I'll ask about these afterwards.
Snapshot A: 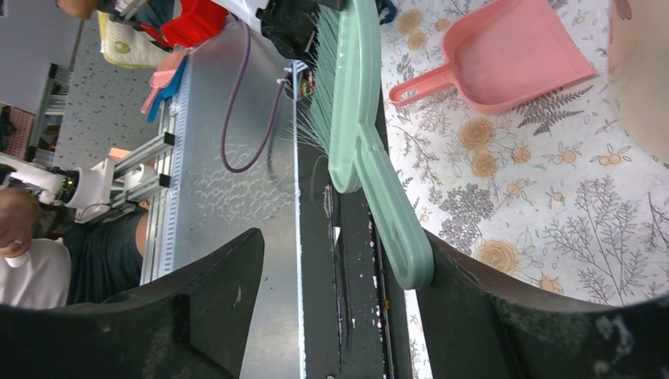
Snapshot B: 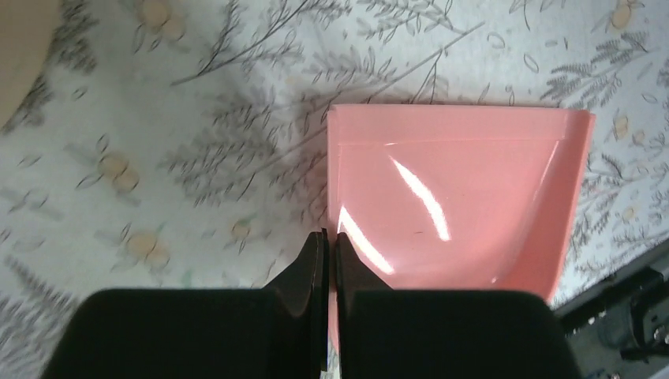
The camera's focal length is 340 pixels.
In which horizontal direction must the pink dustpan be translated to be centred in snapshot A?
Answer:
left
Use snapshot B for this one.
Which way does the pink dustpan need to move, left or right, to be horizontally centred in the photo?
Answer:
left
